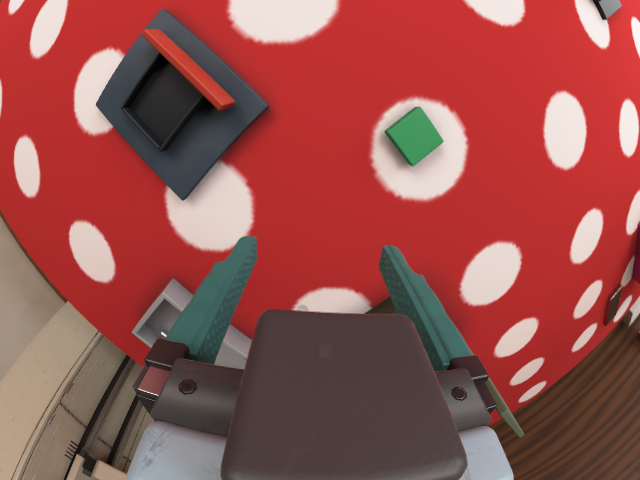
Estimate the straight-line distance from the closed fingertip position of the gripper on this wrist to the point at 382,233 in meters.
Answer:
0.145

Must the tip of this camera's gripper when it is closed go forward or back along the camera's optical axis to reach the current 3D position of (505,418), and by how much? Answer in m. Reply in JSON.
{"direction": "back", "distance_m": 0.032}

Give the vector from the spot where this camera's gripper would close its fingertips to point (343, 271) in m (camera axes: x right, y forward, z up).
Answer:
(0.029, 0.147, -0.030)

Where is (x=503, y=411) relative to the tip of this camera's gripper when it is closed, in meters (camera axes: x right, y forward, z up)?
(0.139, -0.037, -0.121)

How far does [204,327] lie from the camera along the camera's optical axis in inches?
3.29

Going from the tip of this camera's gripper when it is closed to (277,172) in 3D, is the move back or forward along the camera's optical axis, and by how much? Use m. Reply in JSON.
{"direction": "forward", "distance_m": 0.093}

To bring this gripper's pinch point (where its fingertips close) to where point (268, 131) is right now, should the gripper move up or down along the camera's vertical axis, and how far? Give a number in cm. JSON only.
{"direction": "up", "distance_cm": 11.7}

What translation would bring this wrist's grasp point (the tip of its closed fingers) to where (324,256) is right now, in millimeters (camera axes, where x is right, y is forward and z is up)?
(6, 137, -11)

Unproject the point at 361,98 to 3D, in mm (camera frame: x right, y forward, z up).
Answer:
(41, 229, 139)

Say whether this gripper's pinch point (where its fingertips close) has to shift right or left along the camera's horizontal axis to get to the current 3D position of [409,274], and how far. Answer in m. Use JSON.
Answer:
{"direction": "right", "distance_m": 0.047}

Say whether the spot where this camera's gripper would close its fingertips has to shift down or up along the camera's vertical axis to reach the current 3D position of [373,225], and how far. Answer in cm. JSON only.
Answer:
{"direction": "up", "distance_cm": 2.5}

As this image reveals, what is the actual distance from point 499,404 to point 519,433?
13.2 centimetres

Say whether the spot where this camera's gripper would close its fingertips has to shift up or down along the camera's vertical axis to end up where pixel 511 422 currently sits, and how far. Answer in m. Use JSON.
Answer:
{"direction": "down", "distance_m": 0.153}

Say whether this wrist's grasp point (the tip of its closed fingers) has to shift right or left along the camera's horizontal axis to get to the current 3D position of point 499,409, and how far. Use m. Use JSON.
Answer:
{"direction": "right", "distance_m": 0.137}

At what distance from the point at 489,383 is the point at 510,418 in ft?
0.139

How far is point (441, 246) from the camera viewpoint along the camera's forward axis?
0.990 ft

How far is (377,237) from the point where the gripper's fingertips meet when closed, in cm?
14.4

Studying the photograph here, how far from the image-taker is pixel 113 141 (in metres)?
0.235

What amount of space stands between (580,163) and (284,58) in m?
0.437

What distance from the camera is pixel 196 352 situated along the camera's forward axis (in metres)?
0.072
